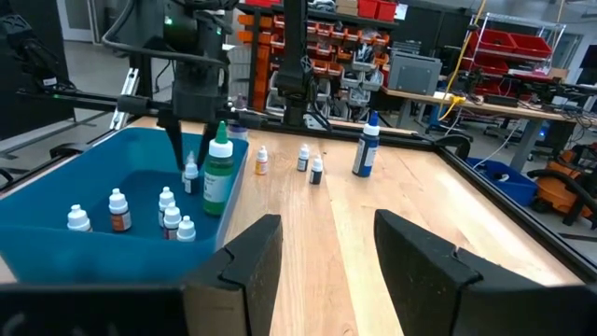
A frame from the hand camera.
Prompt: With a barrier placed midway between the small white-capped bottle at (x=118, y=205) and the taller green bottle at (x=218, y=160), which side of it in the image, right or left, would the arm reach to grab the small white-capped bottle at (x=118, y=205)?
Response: left

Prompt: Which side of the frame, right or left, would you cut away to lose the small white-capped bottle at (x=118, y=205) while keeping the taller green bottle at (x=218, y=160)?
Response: left

